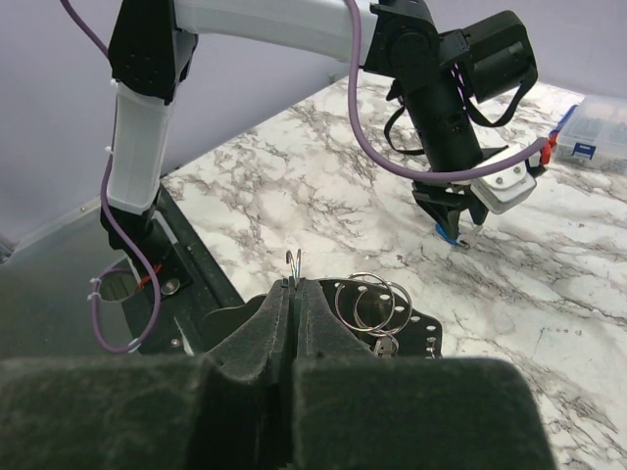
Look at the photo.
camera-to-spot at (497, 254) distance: 510 millimetres
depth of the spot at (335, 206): 643 millimetres
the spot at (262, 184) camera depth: 730 millimetres
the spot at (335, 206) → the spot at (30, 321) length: 531 millimetres
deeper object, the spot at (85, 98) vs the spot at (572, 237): The spot at (85, 98)
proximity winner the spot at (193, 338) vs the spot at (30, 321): The spot at (193, 338)
